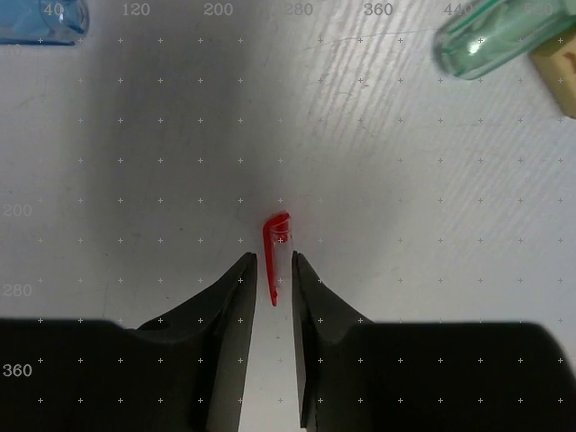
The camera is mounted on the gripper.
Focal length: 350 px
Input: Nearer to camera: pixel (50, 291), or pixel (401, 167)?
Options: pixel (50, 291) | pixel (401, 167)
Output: pixel (401, 167)
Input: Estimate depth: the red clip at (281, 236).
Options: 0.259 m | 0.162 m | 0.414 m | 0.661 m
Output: 0.162 m
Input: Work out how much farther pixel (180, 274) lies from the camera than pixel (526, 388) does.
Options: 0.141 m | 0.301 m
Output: 0.141 m
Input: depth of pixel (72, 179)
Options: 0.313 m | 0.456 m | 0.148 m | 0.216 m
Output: 0.148 m
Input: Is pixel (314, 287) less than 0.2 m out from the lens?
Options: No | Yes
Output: Yes
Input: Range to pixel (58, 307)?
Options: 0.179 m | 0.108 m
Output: 0.179 m
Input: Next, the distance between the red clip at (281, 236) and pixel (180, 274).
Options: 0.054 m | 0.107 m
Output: 0.054 m
